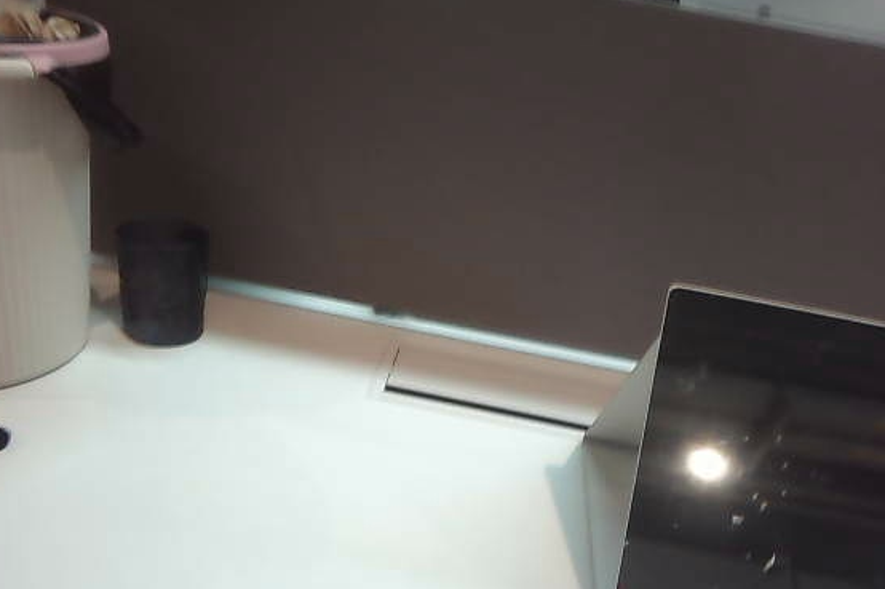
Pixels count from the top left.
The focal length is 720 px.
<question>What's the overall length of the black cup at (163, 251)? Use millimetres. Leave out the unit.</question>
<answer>115</answer>
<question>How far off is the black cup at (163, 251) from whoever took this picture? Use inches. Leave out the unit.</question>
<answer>24.4</answer>
